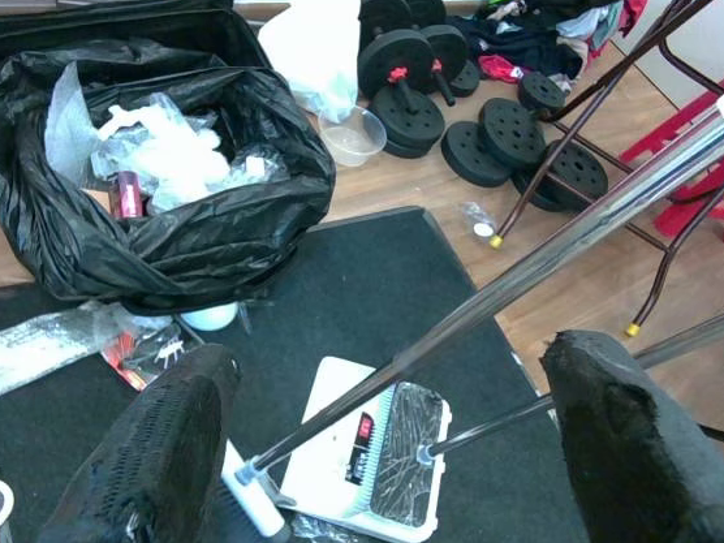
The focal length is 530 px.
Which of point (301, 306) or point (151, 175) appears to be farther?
point (301, 306)

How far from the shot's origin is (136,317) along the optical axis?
860 millimetres

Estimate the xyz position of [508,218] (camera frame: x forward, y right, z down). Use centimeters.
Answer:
(131.8, 36.7, -13.5)

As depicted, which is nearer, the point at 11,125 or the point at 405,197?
the point at 11,125

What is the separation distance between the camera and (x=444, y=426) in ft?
3.043

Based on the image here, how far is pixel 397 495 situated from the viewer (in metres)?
0.832

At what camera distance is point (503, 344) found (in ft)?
3.842

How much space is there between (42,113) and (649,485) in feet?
2.924

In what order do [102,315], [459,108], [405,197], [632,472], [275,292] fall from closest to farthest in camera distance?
[632,472], [102,315], [275,292], [405,197], [459,108]

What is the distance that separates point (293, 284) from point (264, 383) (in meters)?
0.214

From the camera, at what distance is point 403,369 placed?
439mm

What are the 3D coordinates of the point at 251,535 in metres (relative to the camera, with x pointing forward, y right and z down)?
(0.791, -0.166, 0.398)

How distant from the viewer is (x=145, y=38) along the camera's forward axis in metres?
0.880

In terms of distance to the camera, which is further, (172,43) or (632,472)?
(172,43)

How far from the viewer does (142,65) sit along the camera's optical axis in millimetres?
860

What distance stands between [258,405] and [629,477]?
874mm

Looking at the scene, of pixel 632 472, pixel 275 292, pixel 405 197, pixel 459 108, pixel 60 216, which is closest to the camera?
pixel 632 472

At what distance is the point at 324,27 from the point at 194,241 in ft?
2.273

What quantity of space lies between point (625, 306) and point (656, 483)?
1498mm

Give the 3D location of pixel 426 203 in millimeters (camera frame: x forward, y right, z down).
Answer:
(1321, 162, -171)

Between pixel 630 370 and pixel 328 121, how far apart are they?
1.303m

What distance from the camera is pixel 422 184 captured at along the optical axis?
1.356m

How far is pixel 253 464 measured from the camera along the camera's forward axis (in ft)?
2.386
